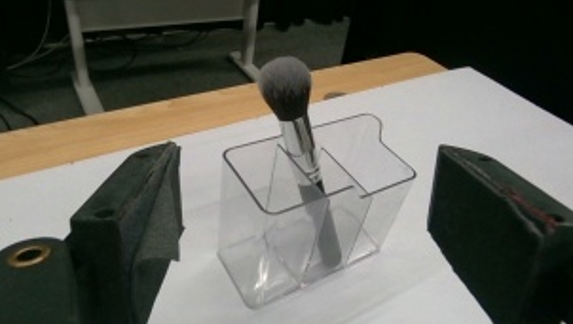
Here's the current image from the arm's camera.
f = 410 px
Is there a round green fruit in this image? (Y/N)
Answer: N
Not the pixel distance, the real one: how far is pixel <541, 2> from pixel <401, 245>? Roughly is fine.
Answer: 73 cm
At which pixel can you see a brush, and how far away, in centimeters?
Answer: <300, 154>, 27 cm
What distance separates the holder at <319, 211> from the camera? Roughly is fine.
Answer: 25 cm
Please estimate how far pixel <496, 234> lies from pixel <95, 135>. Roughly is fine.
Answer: 43 cm
